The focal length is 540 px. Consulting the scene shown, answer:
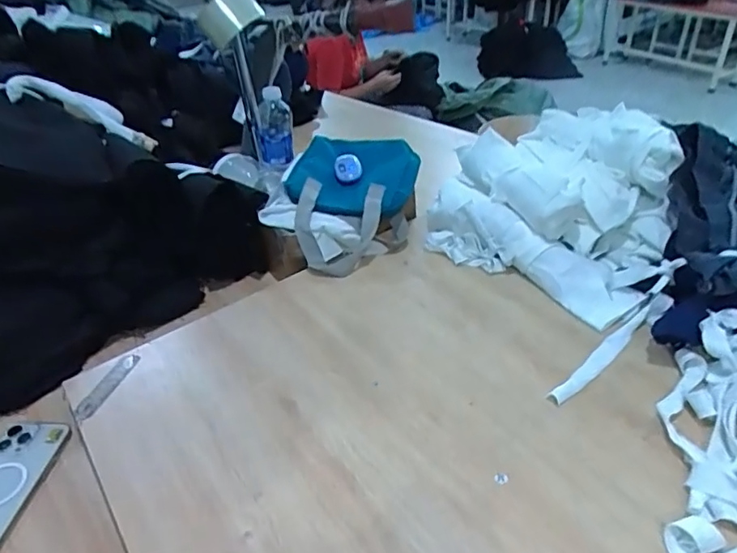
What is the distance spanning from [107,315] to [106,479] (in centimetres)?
29.6

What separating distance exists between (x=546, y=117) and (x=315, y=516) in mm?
652

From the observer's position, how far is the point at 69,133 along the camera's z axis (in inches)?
29.72

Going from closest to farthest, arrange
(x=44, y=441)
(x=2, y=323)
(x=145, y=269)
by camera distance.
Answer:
(x=44, y=441)
(x=2, y=323)
(x=145, y=269)

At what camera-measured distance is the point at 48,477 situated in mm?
577

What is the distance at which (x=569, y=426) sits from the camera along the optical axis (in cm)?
54.5

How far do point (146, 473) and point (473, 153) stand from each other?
618 millimetres

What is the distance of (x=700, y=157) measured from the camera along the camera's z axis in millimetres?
701

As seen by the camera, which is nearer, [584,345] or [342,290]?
[584,345]

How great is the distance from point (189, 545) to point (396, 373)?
0.872ft

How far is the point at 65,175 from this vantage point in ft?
2.340

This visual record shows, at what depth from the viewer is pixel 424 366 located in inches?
24.21

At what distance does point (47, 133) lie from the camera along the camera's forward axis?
0.739m

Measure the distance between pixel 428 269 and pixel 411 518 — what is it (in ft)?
1.224

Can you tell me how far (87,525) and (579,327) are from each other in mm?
577

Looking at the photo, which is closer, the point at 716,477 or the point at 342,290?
the point at 716,477

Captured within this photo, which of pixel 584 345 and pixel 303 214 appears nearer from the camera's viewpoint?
pixel 584 345

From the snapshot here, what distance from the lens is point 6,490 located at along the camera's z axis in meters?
0.565

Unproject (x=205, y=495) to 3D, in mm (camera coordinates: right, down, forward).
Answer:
(-151, 203, 502)

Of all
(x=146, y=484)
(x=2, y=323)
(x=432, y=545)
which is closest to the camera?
(x=432, y=545)

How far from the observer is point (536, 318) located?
68.0cm

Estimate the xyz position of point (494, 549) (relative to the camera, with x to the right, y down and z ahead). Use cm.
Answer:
(10.5, 22.8, 45.4)

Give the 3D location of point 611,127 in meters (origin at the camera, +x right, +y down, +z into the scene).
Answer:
(0.335, -0.205, 0.745)
